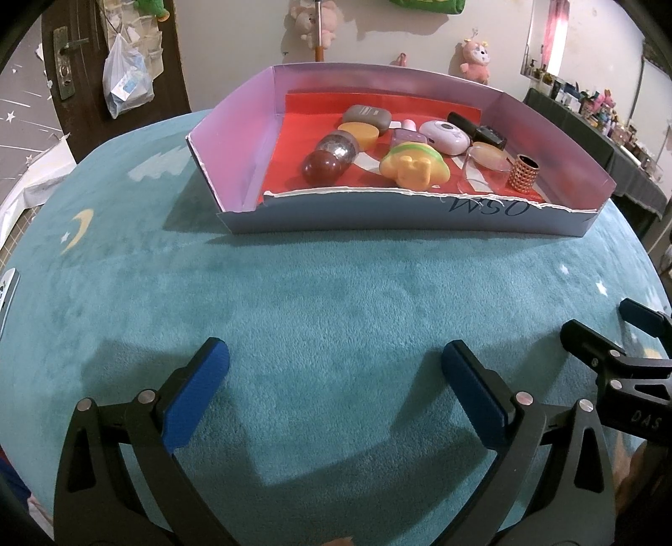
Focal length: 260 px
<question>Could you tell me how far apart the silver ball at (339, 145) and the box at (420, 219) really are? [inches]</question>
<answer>approximately 3.1 inches</answer>
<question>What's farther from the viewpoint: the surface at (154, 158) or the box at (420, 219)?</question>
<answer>the surface at (154, 158)</answer>
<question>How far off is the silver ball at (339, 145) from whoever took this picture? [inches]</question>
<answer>approximately 6.7 inches</answer>
